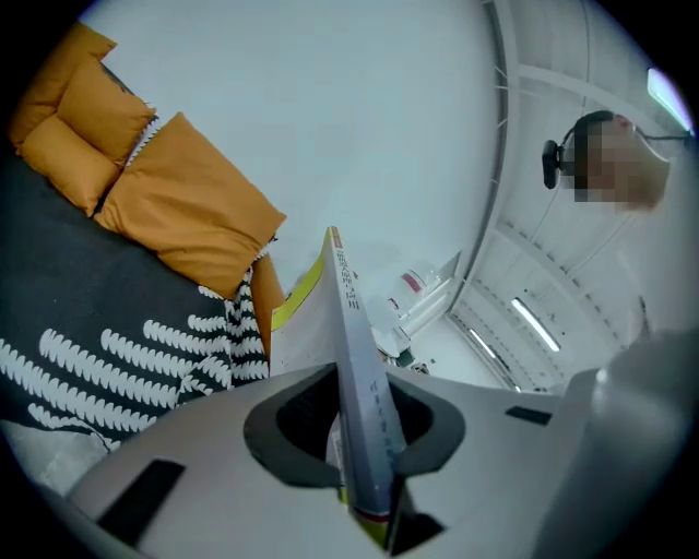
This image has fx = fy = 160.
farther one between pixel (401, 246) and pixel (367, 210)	Pixel (401, 246).
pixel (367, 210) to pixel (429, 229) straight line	80 cm.
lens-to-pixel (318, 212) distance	80 cm.
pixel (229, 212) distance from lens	43 cm.
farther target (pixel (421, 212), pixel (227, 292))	Pixel (421, 212).
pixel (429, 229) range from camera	142 cm.
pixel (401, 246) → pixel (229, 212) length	125 cm.
